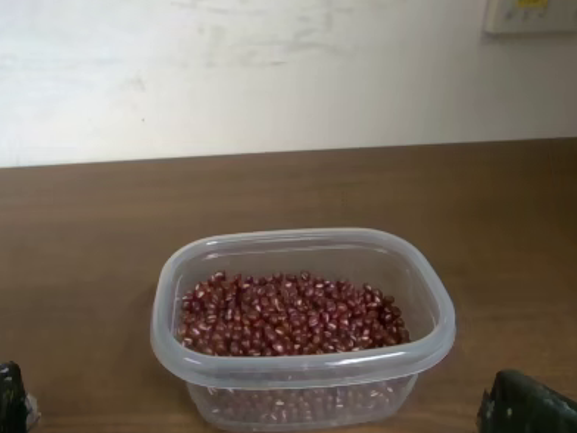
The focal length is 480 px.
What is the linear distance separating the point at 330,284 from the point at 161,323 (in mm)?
117

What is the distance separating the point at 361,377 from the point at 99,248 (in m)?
0.298

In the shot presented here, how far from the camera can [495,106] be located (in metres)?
0.644

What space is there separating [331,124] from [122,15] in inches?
11.09

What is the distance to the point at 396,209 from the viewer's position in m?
0.500

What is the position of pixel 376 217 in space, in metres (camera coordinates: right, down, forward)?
(0.088, 0.001, 0.487)

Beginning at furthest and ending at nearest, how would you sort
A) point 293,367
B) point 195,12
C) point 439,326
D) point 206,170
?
point 206,170 > point 195,12 > point 439,326 > point 293,367

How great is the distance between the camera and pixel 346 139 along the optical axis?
637mm

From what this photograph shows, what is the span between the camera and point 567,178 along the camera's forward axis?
565 mm

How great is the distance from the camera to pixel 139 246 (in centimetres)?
43.8

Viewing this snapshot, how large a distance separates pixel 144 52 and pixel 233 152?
16.2 cm

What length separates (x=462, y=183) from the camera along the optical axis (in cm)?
55.5

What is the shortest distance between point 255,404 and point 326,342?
0.051 m

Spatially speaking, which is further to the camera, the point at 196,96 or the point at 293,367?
the point at 196,96

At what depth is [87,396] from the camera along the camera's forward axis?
29.1 centimetres

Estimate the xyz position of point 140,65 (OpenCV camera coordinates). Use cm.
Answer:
(-17.4, -17.8, 55.2)

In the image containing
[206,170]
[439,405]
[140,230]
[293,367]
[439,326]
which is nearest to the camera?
[293,367]

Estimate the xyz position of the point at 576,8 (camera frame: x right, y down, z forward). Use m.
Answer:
(0.345, -0.250, 0.589)

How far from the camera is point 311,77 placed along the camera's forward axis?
0.588m

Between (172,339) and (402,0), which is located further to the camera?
(402,0)

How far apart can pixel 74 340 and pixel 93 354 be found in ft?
0.073

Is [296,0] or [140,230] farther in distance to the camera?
[296,0]

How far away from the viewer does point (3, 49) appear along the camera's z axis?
20.53 inches
